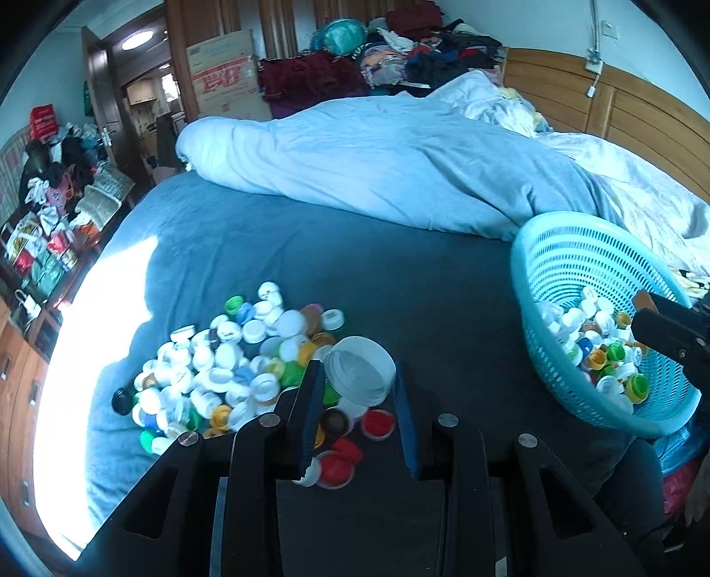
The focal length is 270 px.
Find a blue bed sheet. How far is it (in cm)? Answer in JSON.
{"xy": [400, 293], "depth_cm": 39.6}
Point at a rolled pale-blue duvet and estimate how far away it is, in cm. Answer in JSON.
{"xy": [377, 169], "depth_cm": 58.8}
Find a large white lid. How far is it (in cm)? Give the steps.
Pixel: (360, 376)
Edges: (328, 352), (391, 387)
Apparent size = sqrt((391 - 328)**2 + (387 - 352)**2) = 72 px
Actual size ~ 3.0 cm
Depth = focal length * actual size / apparent size = 270 * 3.0 / 72 = 11.2 cm
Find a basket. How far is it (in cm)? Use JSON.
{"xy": [577, 249], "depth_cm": 33.6}
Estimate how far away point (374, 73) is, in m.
1.235
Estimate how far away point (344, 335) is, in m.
0.346
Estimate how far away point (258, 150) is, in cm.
71.0
